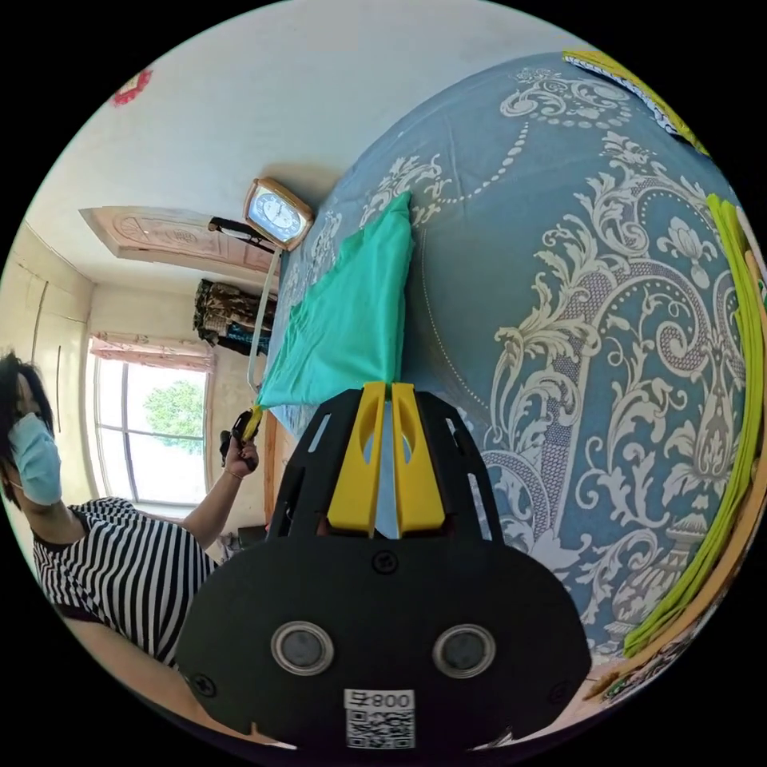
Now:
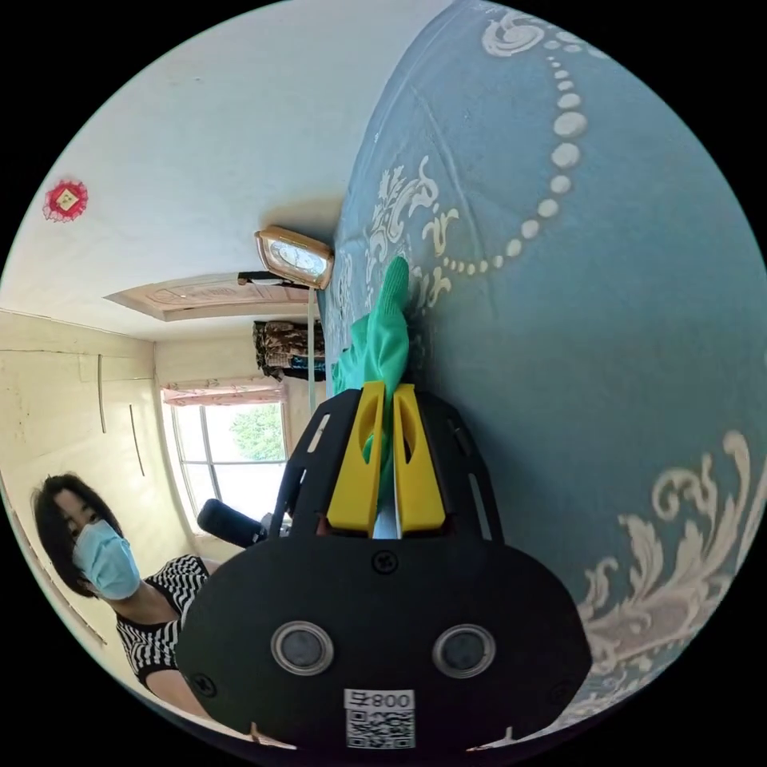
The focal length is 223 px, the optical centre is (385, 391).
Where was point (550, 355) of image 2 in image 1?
[490, 220]
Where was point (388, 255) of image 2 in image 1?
[390, 204]
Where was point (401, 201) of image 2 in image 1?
[411, 175]
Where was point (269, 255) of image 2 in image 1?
[253, 205]
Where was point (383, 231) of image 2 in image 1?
[389, 191]
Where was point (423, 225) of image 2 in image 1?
[426, 186]
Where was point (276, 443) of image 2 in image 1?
[195, 415]
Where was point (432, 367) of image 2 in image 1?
[420, 251]
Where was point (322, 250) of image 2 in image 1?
[306, 211]
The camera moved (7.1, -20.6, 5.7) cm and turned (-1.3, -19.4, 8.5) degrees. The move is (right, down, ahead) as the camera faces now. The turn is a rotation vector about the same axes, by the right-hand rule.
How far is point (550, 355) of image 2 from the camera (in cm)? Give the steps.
Match in image 1: (490, 220)
Lens distortion: too large to triangulate
Depth ≈ 9.1 cm
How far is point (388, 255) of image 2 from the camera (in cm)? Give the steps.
Match in image 1: (390, 204)
Lens distortion: too large to triangulate
Depth ≈ 29.7 cm
